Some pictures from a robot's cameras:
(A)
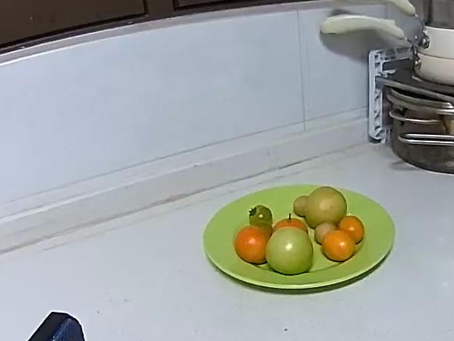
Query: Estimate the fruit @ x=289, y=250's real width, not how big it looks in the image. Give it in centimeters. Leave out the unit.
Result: 5
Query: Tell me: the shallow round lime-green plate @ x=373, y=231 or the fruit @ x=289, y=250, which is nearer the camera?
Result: fruit
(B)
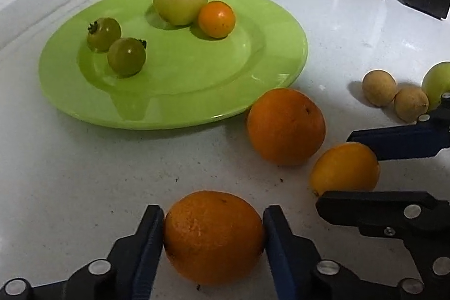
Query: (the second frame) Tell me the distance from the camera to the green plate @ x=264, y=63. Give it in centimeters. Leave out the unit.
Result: 20
